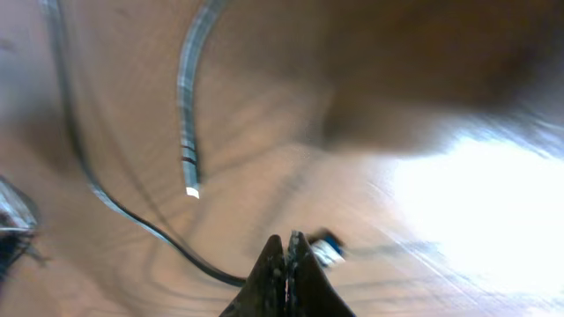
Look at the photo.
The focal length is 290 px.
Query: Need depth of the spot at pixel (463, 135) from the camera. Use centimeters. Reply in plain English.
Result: I'd estimate 8.9 centimeters.
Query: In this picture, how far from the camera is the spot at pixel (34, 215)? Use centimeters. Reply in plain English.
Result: That's 41.1 centimeters.
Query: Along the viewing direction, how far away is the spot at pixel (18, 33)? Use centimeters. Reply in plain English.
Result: It's 19.0 centimeters away.
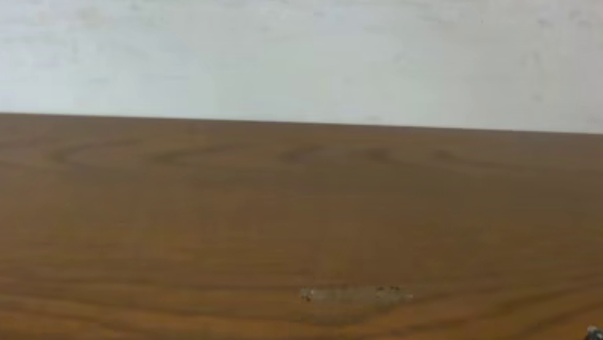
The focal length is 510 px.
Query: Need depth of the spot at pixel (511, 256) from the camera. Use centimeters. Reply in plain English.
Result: I'd estimate 39.3 centimeters.
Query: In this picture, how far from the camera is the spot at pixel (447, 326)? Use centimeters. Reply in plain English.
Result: That's 32.5 centimeters.
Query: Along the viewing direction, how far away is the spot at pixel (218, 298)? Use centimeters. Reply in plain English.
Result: It's 34.0 centimeters away.
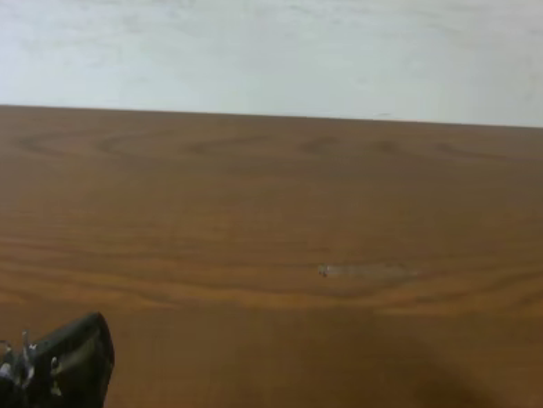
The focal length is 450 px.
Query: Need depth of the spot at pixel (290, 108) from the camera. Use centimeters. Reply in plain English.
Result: I'd estimate 58.8 centimeters.
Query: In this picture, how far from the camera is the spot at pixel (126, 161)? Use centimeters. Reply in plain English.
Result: That's 50.0 centimeters.
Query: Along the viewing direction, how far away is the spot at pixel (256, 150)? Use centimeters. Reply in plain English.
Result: It's 51.9 centimeters away.
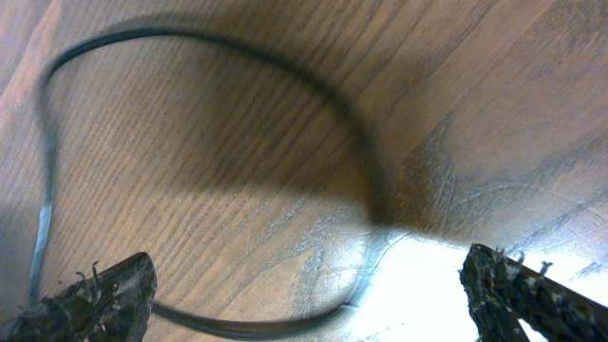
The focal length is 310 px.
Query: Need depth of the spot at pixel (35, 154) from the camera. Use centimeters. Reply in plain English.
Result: I'd estimate 18.3 centimeters.
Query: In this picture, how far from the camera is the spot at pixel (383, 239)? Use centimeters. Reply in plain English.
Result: That's 13.1 centimeters.
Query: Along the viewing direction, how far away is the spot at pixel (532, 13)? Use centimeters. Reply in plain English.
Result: It's 10.6 centimeters away.
